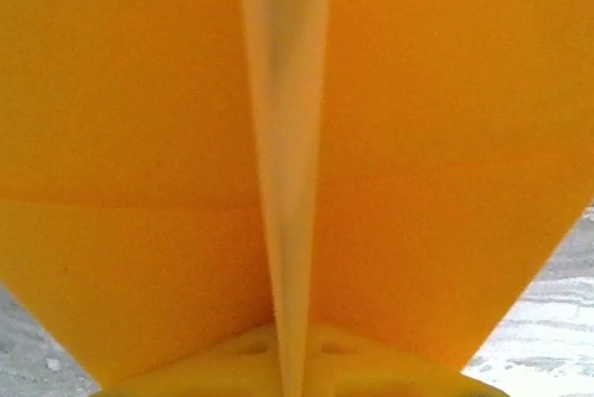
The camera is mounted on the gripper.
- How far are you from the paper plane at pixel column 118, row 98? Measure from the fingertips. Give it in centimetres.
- 5.2 cm.
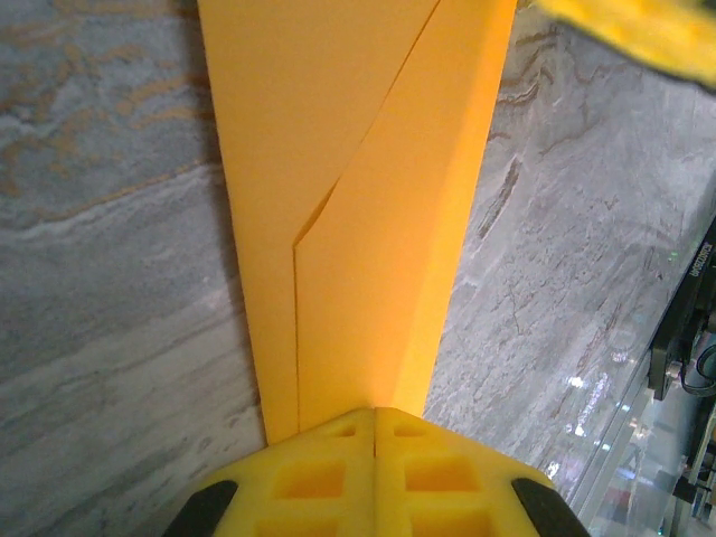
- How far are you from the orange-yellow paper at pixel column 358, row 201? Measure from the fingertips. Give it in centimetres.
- 5.2 cm.
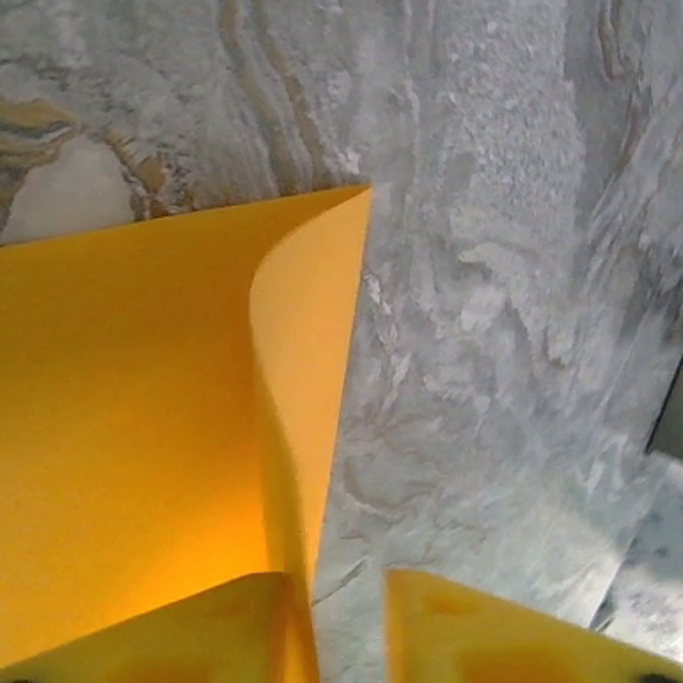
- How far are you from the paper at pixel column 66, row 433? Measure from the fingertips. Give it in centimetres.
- 4.8 cm.
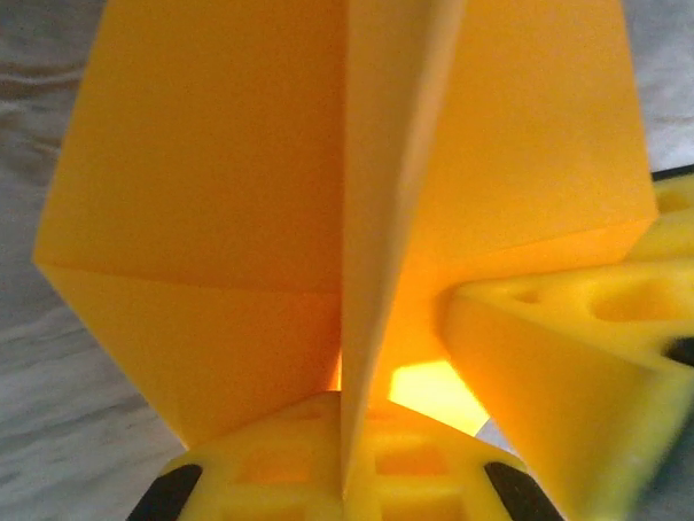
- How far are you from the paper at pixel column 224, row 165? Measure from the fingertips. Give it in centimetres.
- 5.6 cm.
